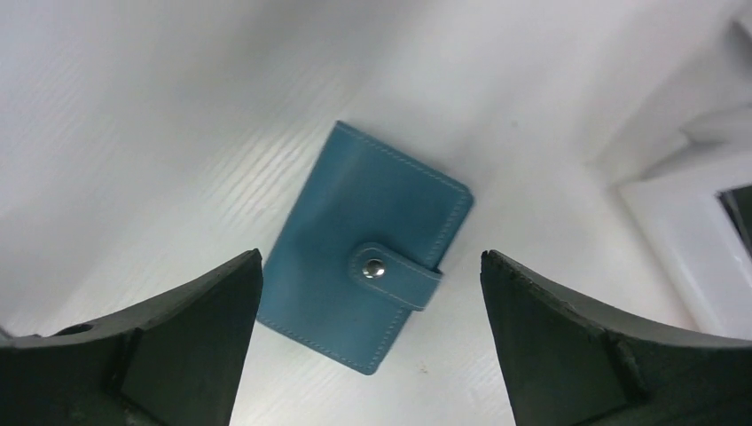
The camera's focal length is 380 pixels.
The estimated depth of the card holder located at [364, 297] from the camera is 184 mm.
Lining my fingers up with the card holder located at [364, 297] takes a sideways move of 3 mm to the left.
